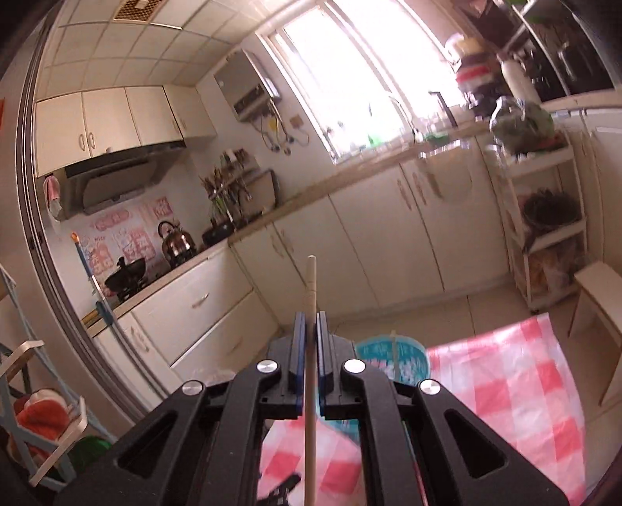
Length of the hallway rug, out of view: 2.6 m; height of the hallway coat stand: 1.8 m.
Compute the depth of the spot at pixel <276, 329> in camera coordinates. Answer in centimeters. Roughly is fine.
The estimated depth of the spot at pixel <276, 329> from the camera is 162 centimeters.
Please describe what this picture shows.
It shows a tilted view of a kitchen with white cabinets, a bright window, a stove with a kettle, a white shelf rack, and a red-and-white checked cloth and blue basket behind a black gripper.
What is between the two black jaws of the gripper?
A thin, light-coloured wooden stick stands upright between the jaws.
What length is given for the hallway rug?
2.6 m
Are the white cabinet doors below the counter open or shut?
The white cabinet doors below the counter are shut.
